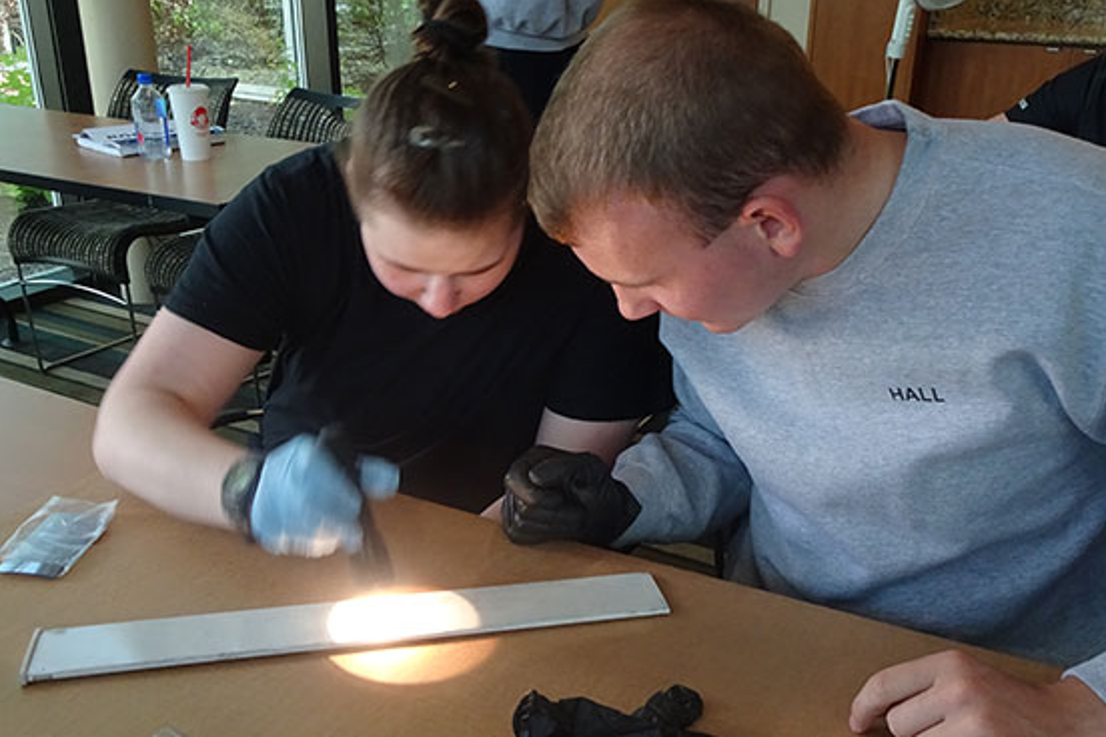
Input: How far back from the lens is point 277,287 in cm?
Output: 107.9
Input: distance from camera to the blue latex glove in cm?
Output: 90.0
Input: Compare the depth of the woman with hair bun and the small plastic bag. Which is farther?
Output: woman with hair bun
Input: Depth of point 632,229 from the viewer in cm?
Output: 79.6
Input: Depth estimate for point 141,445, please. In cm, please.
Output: 98.8
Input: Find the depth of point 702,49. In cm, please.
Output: 76.8
